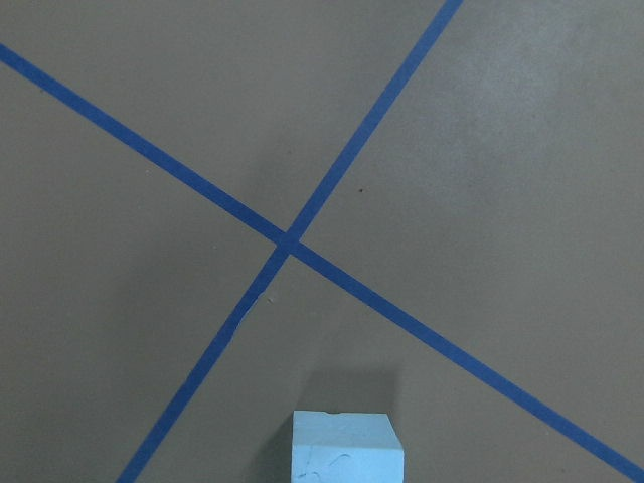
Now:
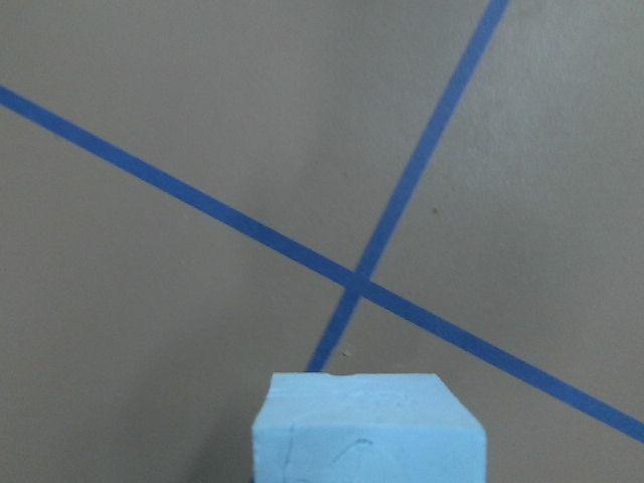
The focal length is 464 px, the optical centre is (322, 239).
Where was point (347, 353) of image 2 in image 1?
[272, 300]
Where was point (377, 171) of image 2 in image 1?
[318, 153]
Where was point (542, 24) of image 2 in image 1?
[469, 49]
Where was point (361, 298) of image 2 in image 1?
[290, 255]
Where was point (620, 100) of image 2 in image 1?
[524, 119]
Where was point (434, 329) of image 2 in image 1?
[348, 290]
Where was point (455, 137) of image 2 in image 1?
[385, 132]
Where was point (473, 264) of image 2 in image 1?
[387, 239]
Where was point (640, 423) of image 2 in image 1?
[507, 386]
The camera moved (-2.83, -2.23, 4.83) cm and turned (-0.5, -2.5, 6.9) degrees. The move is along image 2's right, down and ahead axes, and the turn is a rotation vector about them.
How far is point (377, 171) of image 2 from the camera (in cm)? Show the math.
In image 1: (318, 153)
Lens distortion: small
With the camera's turn undone = (318, 153) rotated by (0.5, 2.5, -6.9) degrees = (328, 149)
Parallax in x = 328 − 377 = -49 px
Pixels from centre = 328 − 322 = 6 px
Depth = (focal length × move right − pixels from centre × move ahead) / parallax = (464 × (-2.83) − 6 × 4.83) / (-49) = (-1313.12 − 28.98) / (-49) = -1342.1 / (-49) = 27.4 cm
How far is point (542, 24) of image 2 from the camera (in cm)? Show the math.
In image 1: (469, 49)
Lens distortion: small
With the camera's turn undone = (469, 49) rotated by (0.5, 2.5, -6.9) degrees = (467, 24)
Parallax in x = 467 − 542 = -75 px
Pixels from centre = 467 − 322 = 145 px
Depth = (focal length × move right − pixels from centre × move ahead) / parallax = (464 × (-2.83) − 145 × 4.83) / (-75) = (-1313.12 − 700.35) / (-75) = -2013.47 / (-75) = 26.8 cm
